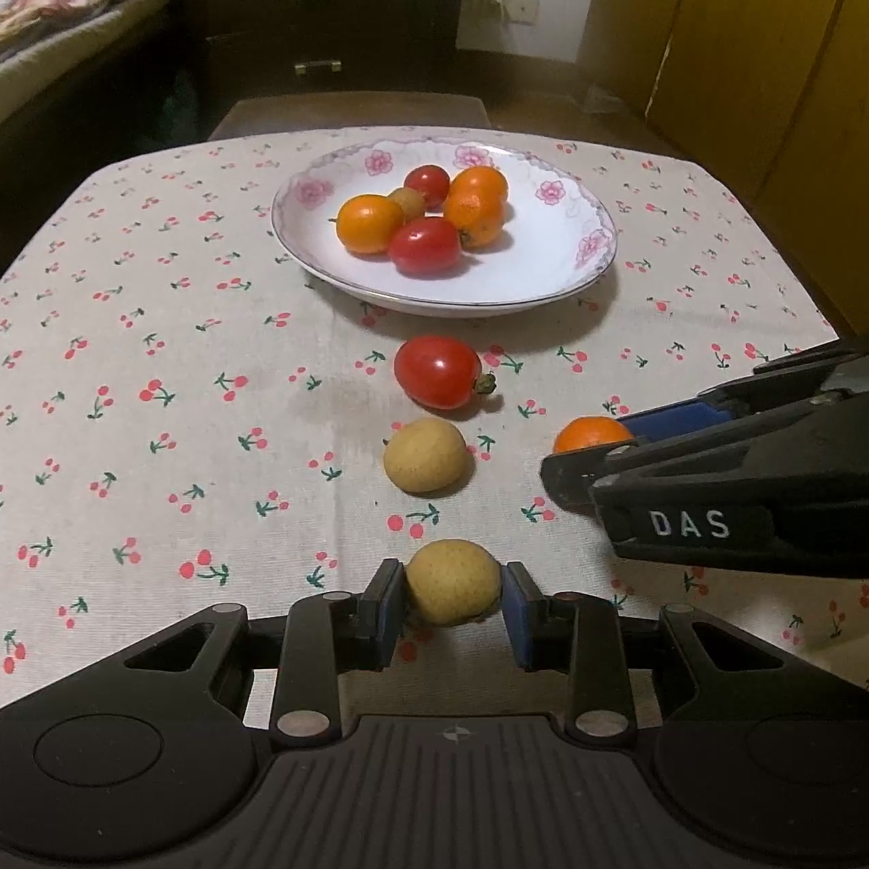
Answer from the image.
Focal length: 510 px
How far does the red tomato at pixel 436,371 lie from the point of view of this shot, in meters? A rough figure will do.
The camera is 0.20 meters from the red tomato at pixel 436,371.
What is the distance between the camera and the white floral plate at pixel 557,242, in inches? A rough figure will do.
Its depth is about 11 inches.
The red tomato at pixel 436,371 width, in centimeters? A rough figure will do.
Somewhere near 3 centimeters.
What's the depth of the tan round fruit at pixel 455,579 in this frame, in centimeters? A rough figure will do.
I'd say 15 centimeters.
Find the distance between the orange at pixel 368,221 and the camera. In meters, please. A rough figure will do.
Looks like 0.24 meters.
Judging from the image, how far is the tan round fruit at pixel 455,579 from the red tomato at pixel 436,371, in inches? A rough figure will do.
Close to 3 inches.
